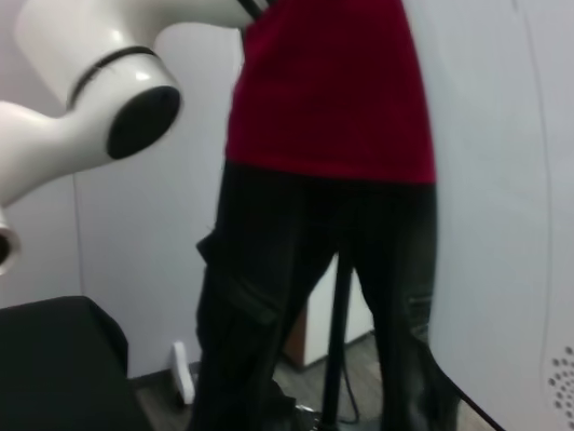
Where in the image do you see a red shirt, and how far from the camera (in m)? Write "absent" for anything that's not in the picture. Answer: (x=328, y=82), 0.846 metres
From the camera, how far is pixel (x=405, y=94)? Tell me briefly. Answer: About 0.844 metres.
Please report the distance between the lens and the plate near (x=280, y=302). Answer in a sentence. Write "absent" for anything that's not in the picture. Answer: absent
